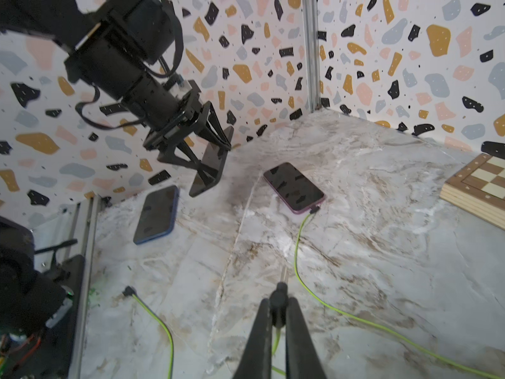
Question: Pick the farther one: the pink-edged phone located at (293, 186) or the black earphone plug located at (281, 292).
Answer: the pink-edged phone

Question: Would the pink-edged phone located at (293, 186) go between two walls 0.2 metres apart? Reply YES or NO.
Answer: YES

Question: How far do you reckon the pink-edged phone located at (293, 186) is from the black phone located at (210, 164)?
Answer: 0.166 metres

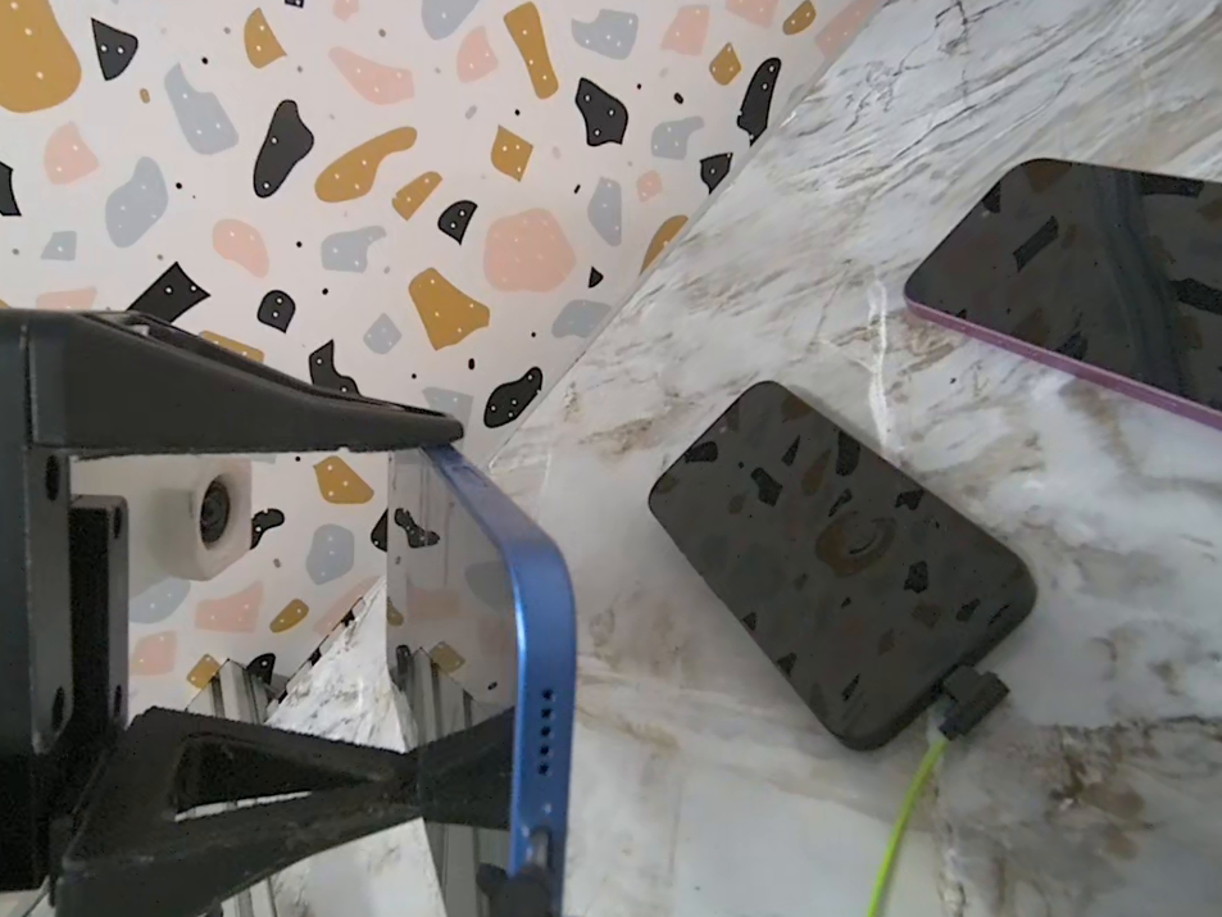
Question: Pick the farther one: the blue-edged phone located at (541, 675) or the purple-edged phone located at (1200, 303).
Answer: the purple-edged phone

Question: Would the black phone located at (840, 567) go between two walls 0.1 metres apart? Reply YES or NO.
Answer: YES

Question: How far do you reckon the purple-edged phone located at (1200, 303) is from the blue-edged phone located at (541, 675)?
Answer: 0.258 metres

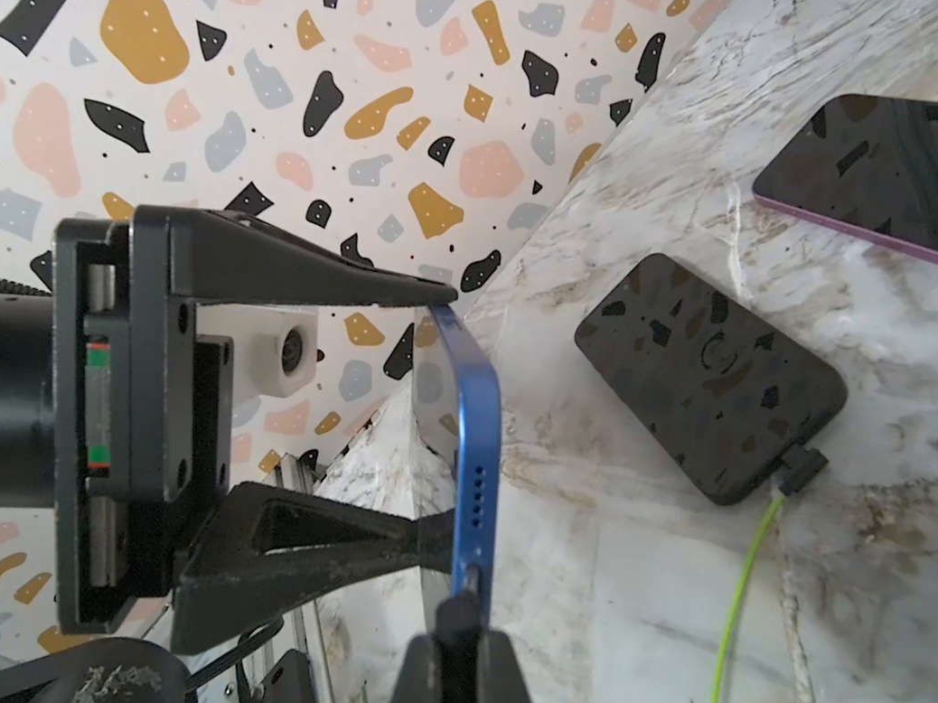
Question: Pick the farther one: the small black plug or the glossy black rectangular phone located at (710, 376).
Answer: the glossy black rectangular phone

Question: Would the glossy black rectangular phone located at (710, 376) go between two walls 0.11 metres apart? Reply YES or NO.
Answer: YES

Question: How far do you reckon the small black plug located at (456, 617) is from the glossy black rectangular phone located at (710, 376)?
Answer: 0.228 metres

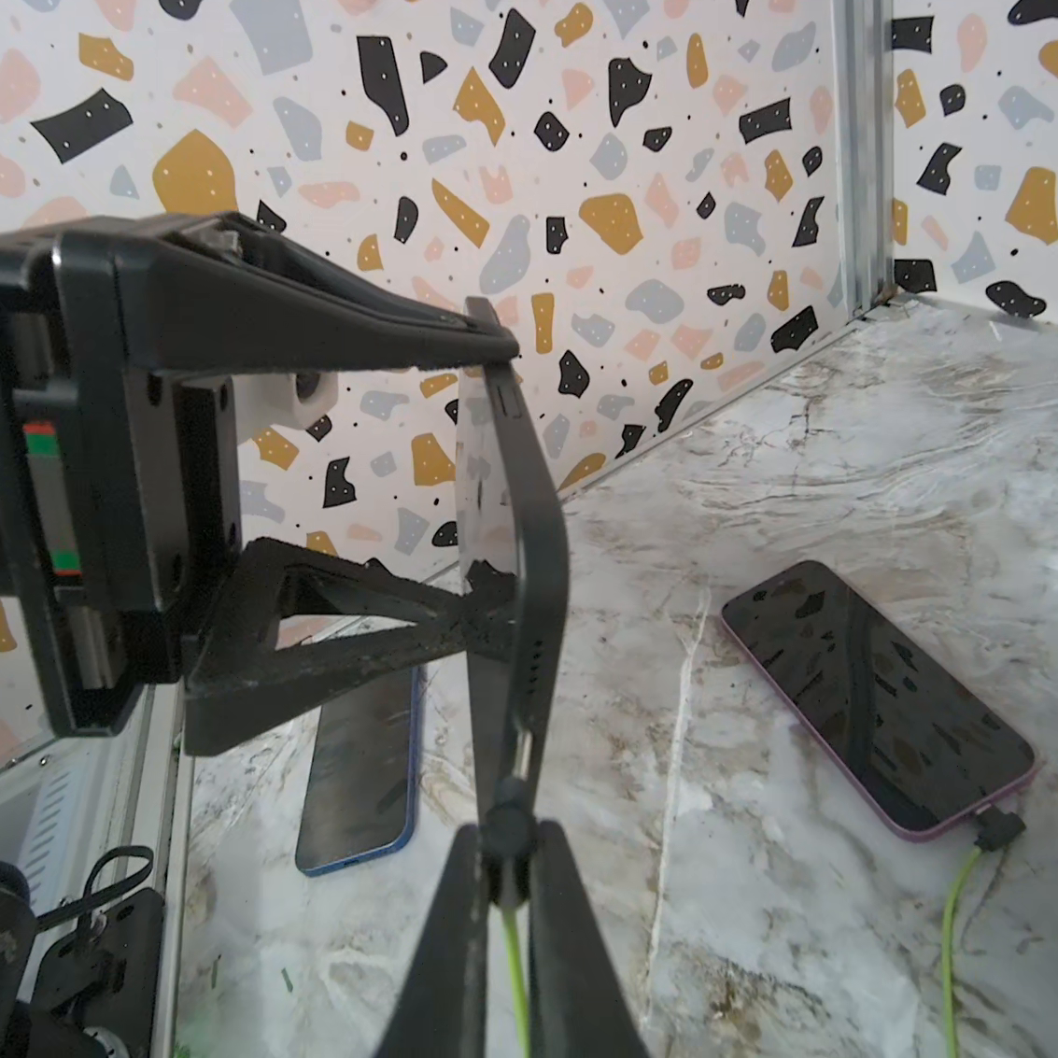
Question: Pick the farther one: the blue-edged phone located at (357, 775) or the purple-edged phone located at (880, 700).
Answer: the blue-edged phone

Question: Would the purple-edged phone located at (880, 700) go between two walls 0.031 metres apart? Reply YES or NO.
Answer: NO

Question: How far do you reckon the purple-edged phone located at (880, 700) is from the earphone plug located at (996, 826)?
Answer: 0.064 metres

